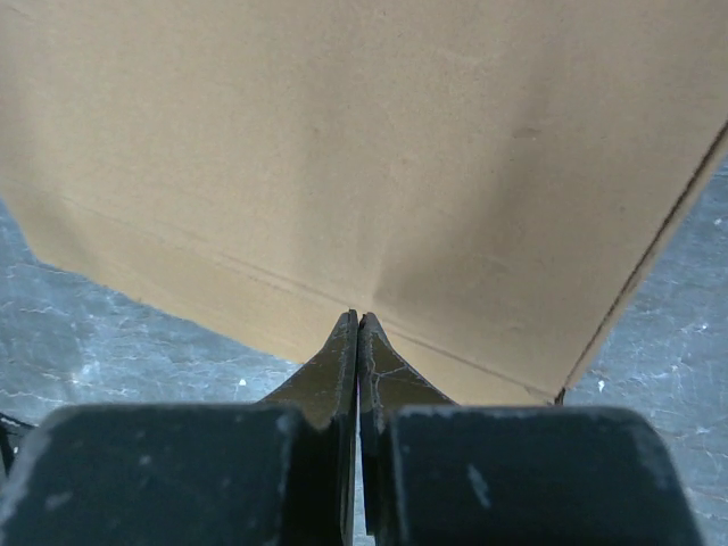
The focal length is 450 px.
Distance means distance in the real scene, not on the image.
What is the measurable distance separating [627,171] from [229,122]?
13.1cm

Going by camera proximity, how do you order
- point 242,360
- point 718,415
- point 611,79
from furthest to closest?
point 242,360
point 718,415
point 611,79

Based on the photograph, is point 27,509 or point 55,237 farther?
point 55,237

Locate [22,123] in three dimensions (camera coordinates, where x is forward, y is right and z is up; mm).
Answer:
(178, -138, 61)

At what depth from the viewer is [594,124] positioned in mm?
130

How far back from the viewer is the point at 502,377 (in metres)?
0.177

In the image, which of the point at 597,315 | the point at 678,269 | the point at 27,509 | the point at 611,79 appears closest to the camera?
the point at 27,509

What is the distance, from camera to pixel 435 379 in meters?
0.187

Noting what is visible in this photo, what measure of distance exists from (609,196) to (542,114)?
33mm

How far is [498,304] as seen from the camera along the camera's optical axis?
15.9cm

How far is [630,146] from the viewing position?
13.0cm

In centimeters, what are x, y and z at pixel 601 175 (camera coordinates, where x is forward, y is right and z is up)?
(13.5, 7.3, 3.0)

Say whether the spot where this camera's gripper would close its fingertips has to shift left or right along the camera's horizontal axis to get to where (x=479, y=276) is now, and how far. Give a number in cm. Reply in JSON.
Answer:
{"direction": "right", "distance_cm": 4.2}

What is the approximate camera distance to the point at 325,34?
0.137 metres

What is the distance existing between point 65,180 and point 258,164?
92 millimetres

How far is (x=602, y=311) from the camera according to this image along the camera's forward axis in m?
0.151

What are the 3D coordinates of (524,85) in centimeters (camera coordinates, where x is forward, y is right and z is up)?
(13.0, 4.8, 5.6)

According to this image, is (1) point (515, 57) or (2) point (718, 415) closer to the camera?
(1) point (515, 57)

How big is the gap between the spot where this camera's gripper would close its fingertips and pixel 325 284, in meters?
0.032

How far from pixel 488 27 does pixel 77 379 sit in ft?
1.149

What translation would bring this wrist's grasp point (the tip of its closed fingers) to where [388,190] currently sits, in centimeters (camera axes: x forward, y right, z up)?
(0.2, 1.0, 4.5)

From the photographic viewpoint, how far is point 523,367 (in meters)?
0.172

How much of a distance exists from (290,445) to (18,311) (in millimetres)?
366

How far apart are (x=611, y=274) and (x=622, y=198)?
0.99 inches

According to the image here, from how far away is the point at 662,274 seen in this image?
0.643 feet

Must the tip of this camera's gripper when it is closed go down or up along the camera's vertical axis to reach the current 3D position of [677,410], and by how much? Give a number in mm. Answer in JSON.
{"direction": "down", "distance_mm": 51}

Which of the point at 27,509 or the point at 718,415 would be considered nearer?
the point at 27,509
